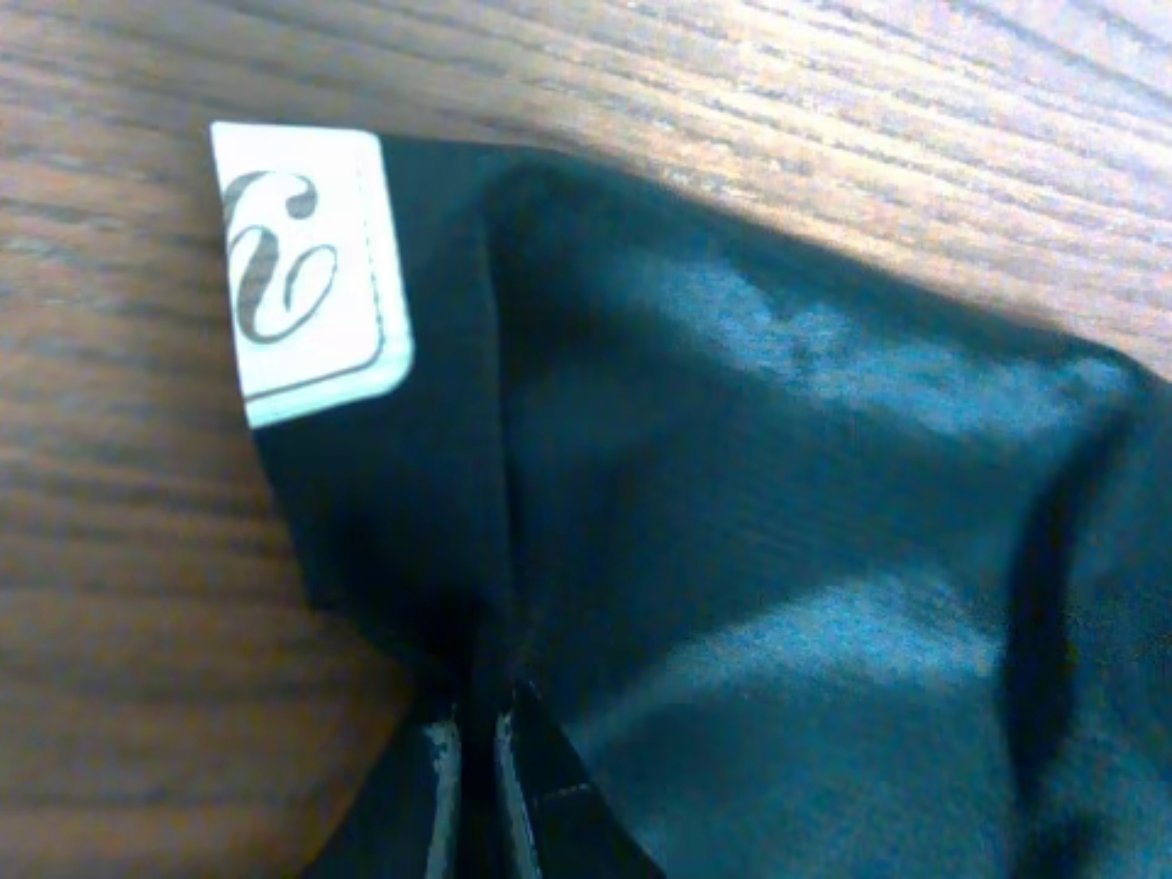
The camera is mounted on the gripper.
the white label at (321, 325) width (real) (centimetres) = 2.0
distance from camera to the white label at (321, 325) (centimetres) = 9.6
